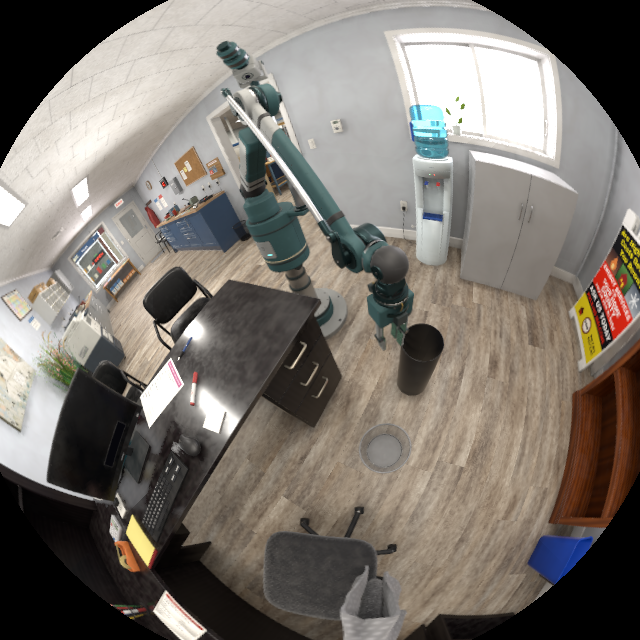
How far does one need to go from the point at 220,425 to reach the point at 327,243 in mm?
2300

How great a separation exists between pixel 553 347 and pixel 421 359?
1236mm

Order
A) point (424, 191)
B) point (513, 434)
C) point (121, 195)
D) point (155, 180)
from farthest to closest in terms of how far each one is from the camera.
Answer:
1. point (121, 195)
2. point (155, 180)
3. point (424, 191)
4. point (513, 434)

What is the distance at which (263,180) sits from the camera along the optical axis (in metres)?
0.831

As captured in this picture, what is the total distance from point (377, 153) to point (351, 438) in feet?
7.566

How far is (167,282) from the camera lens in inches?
55.78

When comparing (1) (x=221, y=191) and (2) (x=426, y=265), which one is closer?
(2) (x=426, y=265)

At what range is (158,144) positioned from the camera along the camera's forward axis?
222.3 centimetres

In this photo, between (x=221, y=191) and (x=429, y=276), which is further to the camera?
(x=221, y=191)

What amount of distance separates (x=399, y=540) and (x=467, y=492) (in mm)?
451

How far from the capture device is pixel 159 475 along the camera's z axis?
472mm

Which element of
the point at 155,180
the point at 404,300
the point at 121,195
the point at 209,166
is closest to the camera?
the point at 404,300

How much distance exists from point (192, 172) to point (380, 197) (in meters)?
3.283

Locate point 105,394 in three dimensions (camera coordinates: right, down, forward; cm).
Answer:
(-74.0, 25.7, 43.4)

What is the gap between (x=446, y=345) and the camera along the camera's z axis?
1.289m

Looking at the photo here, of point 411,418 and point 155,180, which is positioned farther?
point 155,180

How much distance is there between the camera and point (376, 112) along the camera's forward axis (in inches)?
45.86

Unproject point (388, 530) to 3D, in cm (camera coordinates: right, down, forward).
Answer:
(36.7, 112.7, 69.9)

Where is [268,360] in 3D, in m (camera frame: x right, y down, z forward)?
(-0.169, 0.133, 0.677)

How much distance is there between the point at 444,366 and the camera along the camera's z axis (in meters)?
1.207

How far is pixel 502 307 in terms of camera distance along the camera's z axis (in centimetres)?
129.6

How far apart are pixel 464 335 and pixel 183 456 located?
1.721m

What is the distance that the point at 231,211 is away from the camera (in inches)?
119.75
